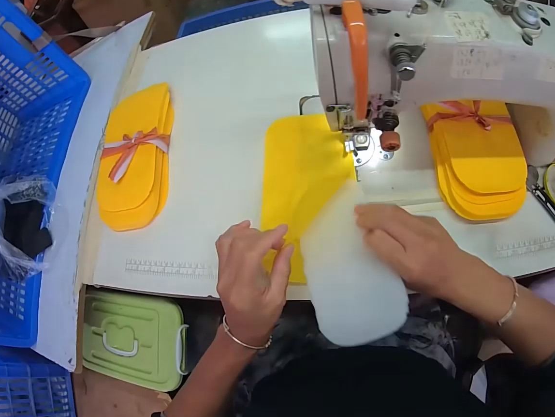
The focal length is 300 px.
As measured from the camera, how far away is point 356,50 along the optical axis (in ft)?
0.53

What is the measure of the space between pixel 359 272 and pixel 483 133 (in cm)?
24.4

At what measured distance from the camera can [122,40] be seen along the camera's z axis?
2.060 ft

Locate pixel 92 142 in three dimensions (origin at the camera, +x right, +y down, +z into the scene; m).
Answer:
(-0.381, -0.132, 0.517)

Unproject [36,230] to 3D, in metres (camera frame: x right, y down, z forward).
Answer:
(-0.498, 0.056, 0.469)

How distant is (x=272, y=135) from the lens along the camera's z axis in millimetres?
408

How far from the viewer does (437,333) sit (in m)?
0.43

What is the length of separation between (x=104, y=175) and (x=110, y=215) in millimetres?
67

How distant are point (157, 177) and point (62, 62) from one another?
46.2 cm

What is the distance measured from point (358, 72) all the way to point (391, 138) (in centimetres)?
9.1

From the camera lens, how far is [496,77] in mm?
178

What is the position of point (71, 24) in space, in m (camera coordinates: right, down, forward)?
(-1.322, -1.172, 1.299)

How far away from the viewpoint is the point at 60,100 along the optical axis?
1.998 ft

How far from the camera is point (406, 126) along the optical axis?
378mm

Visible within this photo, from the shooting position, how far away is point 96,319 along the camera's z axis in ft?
1.72

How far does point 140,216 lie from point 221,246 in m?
0.20

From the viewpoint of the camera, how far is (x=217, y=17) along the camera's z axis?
1.09 m
